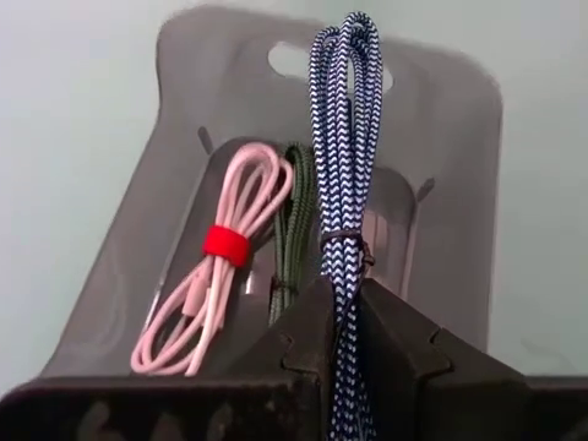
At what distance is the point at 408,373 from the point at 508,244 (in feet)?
0.623

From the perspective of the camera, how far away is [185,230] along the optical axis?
0.728 ft

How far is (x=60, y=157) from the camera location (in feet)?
0.785

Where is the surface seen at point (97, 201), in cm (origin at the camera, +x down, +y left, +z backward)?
(-1.1, 11.2, -22.9)

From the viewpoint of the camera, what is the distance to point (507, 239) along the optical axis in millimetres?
221

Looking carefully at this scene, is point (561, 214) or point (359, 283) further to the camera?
point (561, 214)

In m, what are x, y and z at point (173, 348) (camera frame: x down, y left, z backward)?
(0.060, 0.056, -0.187)

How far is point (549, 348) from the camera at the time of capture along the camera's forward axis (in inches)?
7.97

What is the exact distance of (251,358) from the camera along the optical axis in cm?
6.3

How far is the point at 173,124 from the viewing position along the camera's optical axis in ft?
0.683

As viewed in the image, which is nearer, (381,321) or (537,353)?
(381,321)

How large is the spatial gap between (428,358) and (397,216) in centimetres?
16.8

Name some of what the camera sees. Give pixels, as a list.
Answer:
- green cable (294,233)

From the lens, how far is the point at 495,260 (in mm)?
217

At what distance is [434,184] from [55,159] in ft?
0.735

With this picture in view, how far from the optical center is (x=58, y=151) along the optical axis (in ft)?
0.790

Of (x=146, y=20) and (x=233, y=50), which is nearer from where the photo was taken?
(x=233, y=50)

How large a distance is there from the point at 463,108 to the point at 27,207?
9.38 inches
